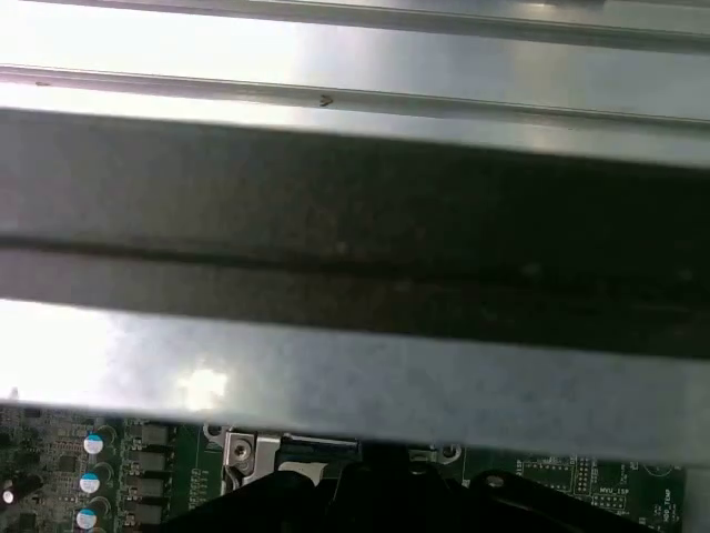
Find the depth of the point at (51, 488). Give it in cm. 17.6 cm
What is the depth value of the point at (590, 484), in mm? 175 mm
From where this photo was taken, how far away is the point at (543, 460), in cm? 17.5 cm
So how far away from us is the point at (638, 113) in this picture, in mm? 204 mm
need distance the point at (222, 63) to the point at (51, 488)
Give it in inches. 7.7 in
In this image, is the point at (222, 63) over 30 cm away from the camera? no
